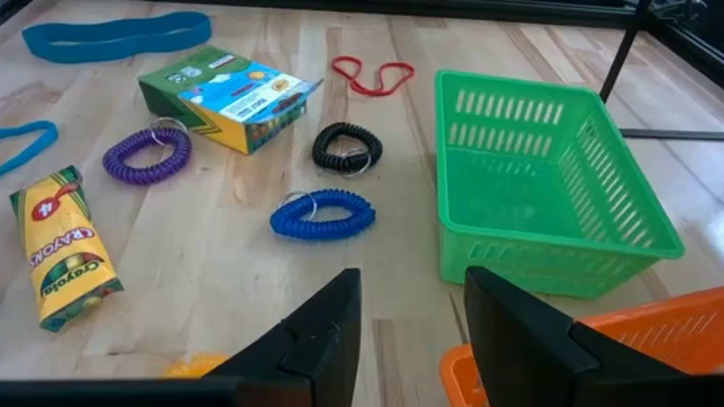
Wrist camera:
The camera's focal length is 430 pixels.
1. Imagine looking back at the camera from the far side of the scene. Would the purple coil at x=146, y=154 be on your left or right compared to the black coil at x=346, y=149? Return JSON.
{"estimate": "right"}
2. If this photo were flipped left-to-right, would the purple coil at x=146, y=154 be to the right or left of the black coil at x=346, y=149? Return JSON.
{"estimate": "right"}
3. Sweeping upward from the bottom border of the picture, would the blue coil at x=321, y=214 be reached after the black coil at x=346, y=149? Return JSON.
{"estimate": "no"}
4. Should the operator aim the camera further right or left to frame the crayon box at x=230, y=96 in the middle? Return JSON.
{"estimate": "left"}
